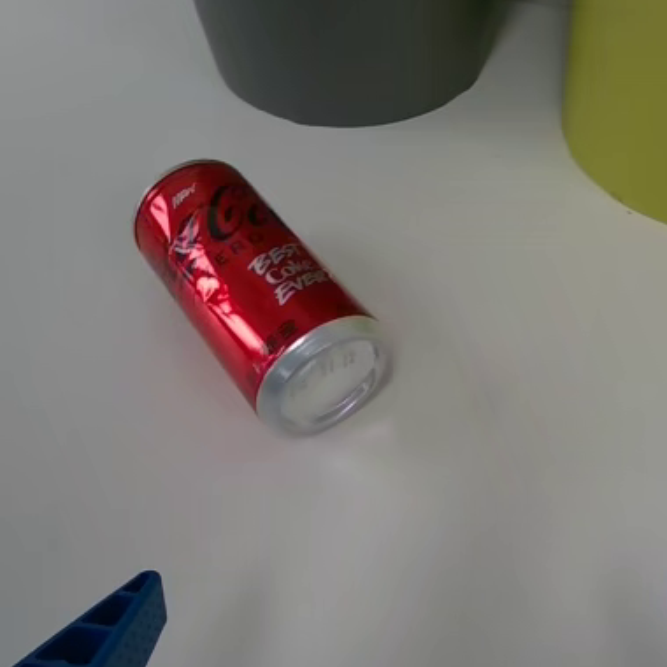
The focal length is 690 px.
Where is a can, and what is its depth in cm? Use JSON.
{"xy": [260, 299], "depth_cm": 22.4}
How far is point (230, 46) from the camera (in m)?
0.341
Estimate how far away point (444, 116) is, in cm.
36.5
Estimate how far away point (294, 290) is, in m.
0.225
